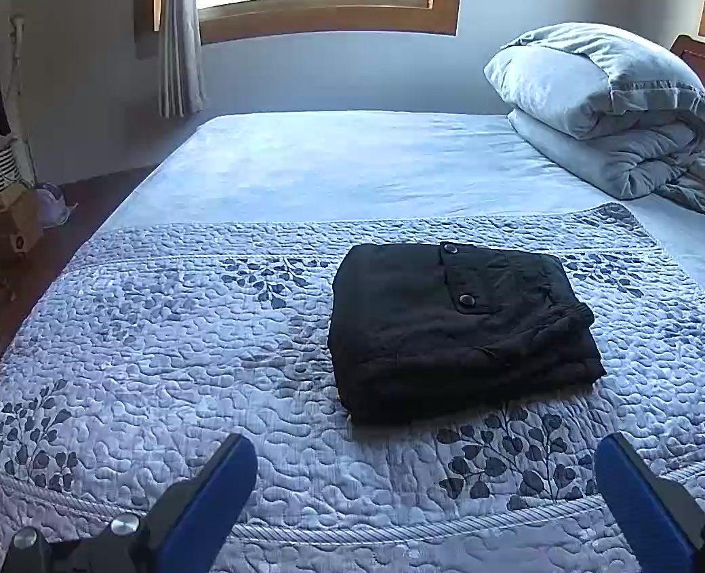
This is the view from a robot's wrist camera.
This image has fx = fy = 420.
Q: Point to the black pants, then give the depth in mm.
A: x=464, y=331, 440 millimetres
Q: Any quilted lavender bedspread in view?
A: yes
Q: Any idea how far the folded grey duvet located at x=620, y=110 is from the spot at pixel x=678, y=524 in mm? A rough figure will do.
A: 1241
